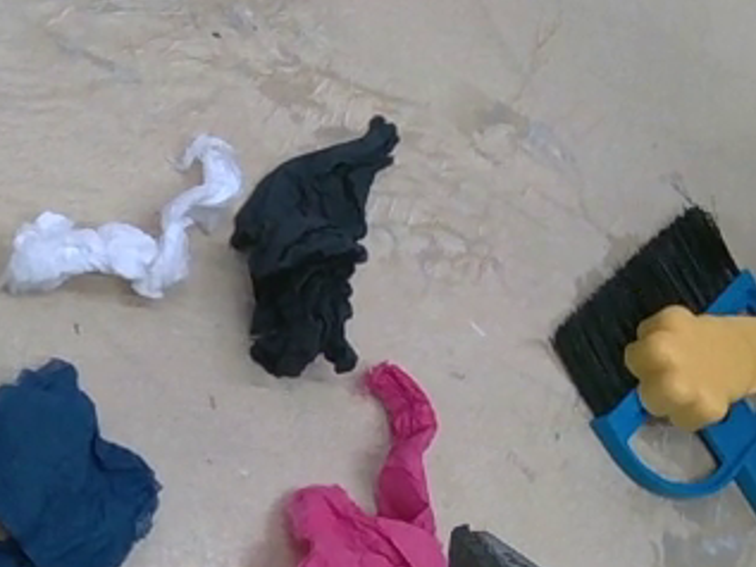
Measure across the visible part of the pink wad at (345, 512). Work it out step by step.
True span ≈ 4.1 cm
Edge pixels: (287, 503), (435, 526)
Apparent span = sqrt((435 - 287)^2 + (526 - 503)^2) = 150 px
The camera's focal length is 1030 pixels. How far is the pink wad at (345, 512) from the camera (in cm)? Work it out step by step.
Depth = focal length * true span / apparent span = 1030 * 4.1 / 150 = 28.2 cm
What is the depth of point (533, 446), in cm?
32.3
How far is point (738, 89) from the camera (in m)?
0.43
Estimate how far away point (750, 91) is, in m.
0.43
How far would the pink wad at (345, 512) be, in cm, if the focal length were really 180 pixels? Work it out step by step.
Depth = focal length * true span / apparent span = 180 * 4.1 / 150 = 4.9 cm
